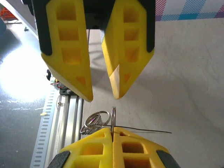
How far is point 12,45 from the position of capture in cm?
60.8

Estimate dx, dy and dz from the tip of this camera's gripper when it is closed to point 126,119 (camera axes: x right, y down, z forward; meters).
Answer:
(0.049, 0.073, 0.338)

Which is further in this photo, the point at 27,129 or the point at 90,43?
the point at 90,43

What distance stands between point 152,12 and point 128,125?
375 mm

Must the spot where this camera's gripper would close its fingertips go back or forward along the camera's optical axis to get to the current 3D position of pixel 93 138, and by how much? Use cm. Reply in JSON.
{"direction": "back", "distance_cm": 1.7}

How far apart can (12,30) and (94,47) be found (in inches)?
16.74

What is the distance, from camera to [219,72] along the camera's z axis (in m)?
0.489

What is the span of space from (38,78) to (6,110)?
0.150m

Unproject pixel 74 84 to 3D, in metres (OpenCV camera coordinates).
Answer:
(-0.021, 0.000, 0.081)

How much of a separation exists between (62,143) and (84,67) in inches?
15.63

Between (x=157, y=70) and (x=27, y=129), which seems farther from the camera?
(x=157, y=70)

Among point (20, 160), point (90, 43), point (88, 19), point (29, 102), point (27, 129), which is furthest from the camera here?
point (90, 43)

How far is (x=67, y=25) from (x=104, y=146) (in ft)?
0.222

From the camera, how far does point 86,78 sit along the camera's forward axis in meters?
0.083

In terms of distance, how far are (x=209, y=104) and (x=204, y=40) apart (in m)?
0.282

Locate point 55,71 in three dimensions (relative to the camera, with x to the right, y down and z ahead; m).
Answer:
(-0.031, -0.007, 0.078)

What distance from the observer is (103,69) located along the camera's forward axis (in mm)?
521

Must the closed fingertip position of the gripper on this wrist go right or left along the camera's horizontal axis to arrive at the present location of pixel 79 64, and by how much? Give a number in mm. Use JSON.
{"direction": "left", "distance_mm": 20}

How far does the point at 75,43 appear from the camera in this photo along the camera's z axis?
0.258 ft

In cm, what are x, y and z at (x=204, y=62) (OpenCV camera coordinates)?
(35.3, -8.4, 51.3)

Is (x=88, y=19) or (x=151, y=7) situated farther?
(x=88, y=19)

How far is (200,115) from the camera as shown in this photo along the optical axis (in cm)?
42.3

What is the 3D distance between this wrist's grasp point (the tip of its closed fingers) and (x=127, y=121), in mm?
348

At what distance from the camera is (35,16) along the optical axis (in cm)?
7.2

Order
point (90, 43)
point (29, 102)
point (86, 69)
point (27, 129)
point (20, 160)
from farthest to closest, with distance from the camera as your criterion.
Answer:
point (90, 43) → point (29, 102) → point (27, 129) → point (20, 160) → point (86, 69)

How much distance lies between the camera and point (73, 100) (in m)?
0.469

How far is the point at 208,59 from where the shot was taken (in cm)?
51.8
